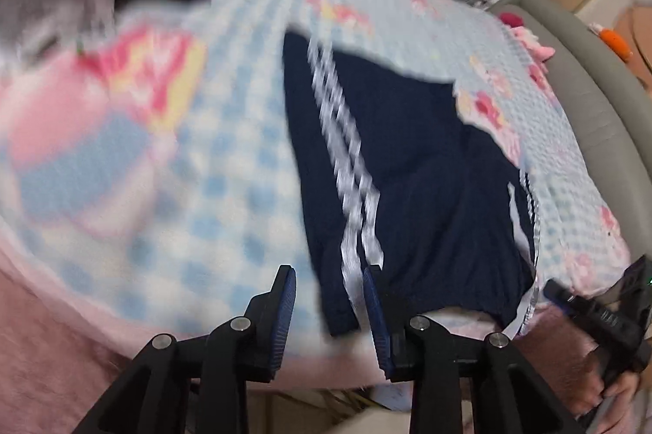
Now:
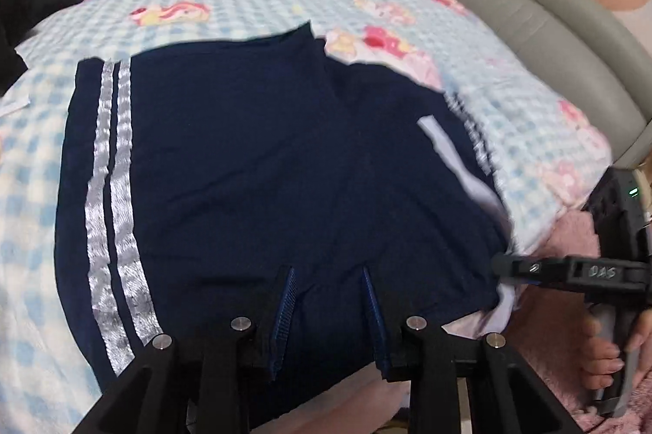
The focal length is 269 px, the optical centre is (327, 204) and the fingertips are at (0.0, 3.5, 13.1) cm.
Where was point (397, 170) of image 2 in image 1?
[486, 210]
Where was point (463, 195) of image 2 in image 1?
[514, 243]
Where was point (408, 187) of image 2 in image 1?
[489, 223]
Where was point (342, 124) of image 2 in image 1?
[463, 169]
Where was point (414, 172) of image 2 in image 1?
[494, 216]
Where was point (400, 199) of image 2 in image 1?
[483, 229]
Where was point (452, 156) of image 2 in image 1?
[515, 215]
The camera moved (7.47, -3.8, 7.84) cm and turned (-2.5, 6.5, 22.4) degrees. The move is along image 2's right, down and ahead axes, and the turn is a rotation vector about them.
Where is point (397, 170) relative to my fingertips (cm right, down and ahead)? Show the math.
Same point in image 1: (486, 210)
Lens distortion: too large to triangulate
Depth by eye ≈ 17.7 cm
Right of the camera = (x - centre x) · depth / focal length = (397 - 327) · 17.7 / 269 = 4.6 cm
Down from the camera = (y - centre y) · depth / focal length = (170 - 204) · 17.7 / 269 = -2.2 cm
Offset = (right, down, depth) - fingertips = (4.6, -2.2, 17.7) - (0.0, 3.5, 13.1) = (4.6, -5.7, 4.6) cm
Between the fingers? no
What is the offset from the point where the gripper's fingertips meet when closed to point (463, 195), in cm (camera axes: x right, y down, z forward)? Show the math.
Same point in image 1: (514, 243)
Lens distortion: too large to triangulate
Depth by eye ≈ 18.5 cm
Right of the camera ≈ 10.3 cm
Down from the camera ≈ -0.7 cm
Offset = (right, down, depth) - fingertips = (10.3, -0.7, 18.5) - (0.0, 3.5, 13.1) = (10.3, -4.2, 5.4) cm
Between the fingers? no
